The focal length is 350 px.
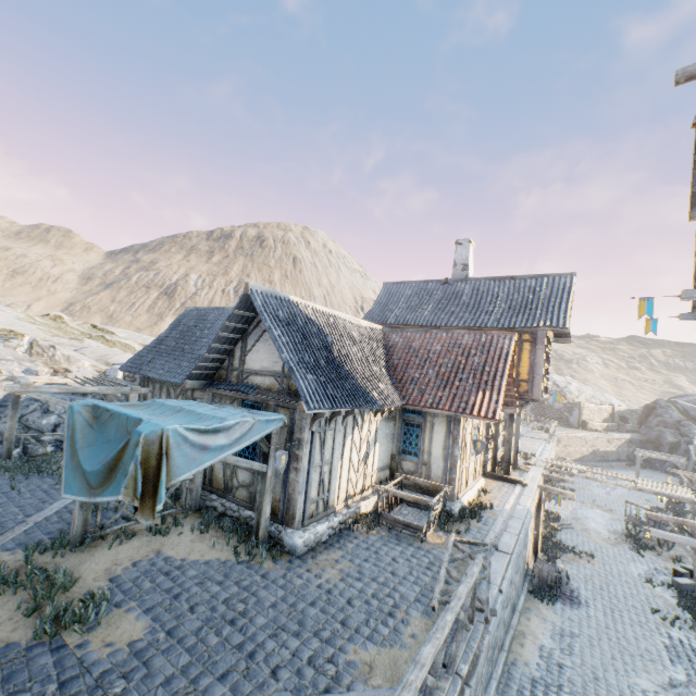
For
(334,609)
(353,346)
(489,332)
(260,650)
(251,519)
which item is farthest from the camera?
(489,332)

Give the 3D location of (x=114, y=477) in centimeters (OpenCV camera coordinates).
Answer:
(-416, 232, 620)

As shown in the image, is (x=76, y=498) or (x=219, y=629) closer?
(x=219, y=629)

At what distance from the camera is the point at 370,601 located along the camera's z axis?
675cm

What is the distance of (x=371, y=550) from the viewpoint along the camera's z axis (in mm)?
8648

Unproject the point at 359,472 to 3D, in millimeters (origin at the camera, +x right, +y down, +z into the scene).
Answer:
(357, 3894, 10883)

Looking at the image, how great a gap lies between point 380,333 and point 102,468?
36.6 feet

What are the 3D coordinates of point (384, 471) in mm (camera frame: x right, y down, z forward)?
(1296, 4389, 12375)

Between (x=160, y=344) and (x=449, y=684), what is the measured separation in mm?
14123

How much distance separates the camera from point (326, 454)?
30.7ft

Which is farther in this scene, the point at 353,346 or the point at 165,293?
the point at 165,293

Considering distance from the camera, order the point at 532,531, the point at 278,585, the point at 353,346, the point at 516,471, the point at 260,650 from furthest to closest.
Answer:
the point at 516,471, the point at 532,531, the point at 353,346, the point at 278,585, the point at 260,650

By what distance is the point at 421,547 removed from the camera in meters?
9.07

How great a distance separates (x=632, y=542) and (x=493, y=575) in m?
16.5

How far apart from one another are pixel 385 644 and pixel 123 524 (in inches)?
261

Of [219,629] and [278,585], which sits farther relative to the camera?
[278,585]

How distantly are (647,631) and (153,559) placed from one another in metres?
15.6

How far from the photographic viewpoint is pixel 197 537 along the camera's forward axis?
8.41 metres

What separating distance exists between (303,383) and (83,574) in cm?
558

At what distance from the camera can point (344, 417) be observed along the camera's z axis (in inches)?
388

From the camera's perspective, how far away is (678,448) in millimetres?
37375

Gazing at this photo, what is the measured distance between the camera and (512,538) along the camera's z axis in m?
9.82

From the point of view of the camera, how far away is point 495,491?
47.3 ft
